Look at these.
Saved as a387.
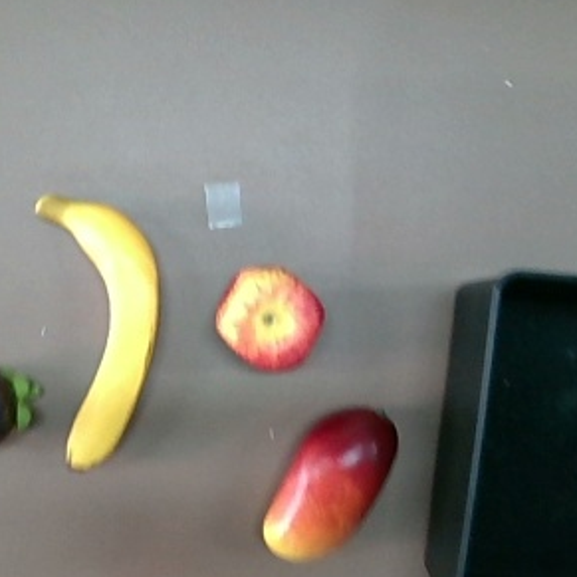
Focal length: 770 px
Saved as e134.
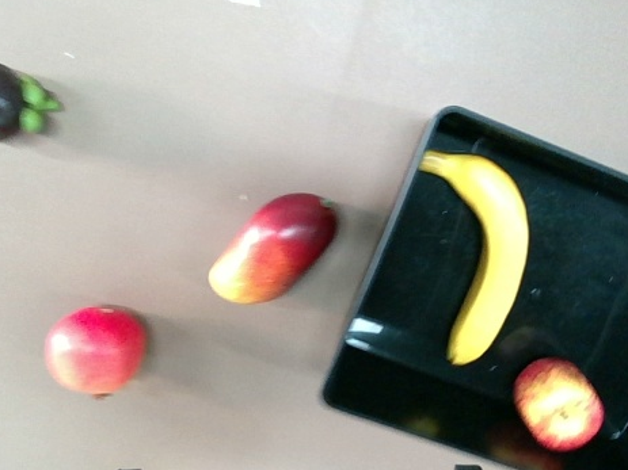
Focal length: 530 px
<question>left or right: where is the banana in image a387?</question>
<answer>left</answer>
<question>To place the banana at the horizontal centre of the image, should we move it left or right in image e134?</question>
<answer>left</answer>
